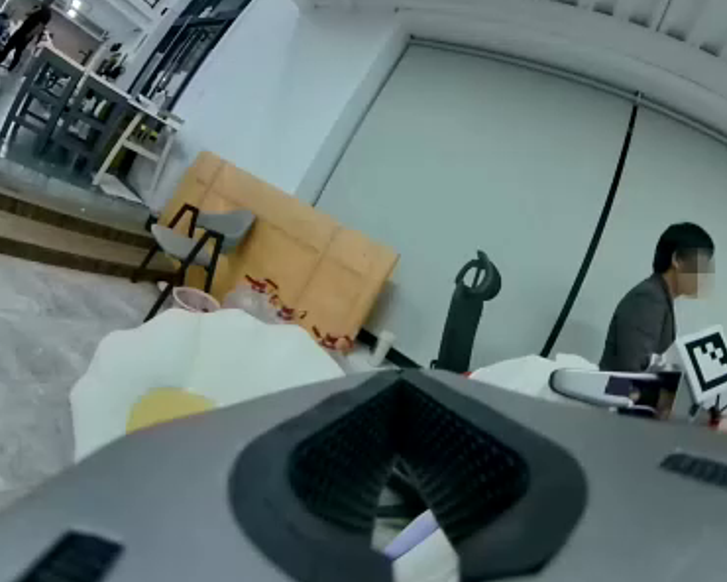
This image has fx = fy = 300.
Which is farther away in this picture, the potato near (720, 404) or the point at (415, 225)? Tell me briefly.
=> I can't find the potato in this picture.
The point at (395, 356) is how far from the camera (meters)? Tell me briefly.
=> That's 1.69 m.
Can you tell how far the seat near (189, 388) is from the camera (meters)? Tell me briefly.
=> Its depth is about 0.98 m.
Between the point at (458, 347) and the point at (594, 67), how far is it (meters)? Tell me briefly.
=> Roughly 1.86 m.
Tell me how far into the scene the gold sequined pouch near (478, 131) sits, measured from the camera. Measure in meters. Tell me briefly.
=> No gold sequined pouch in view, so I can't say.
